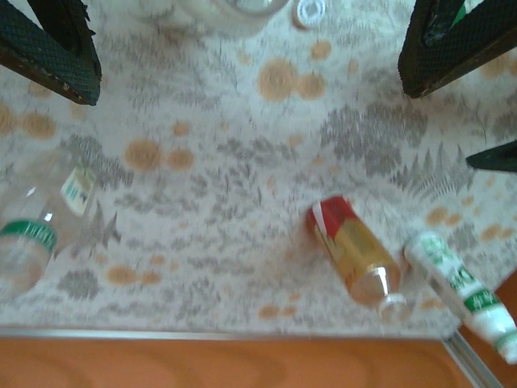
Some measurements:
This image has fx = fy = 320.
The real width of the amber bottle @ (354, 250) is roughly 5.9 cm.
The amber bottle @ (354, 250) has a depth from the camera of 35.8 cm.
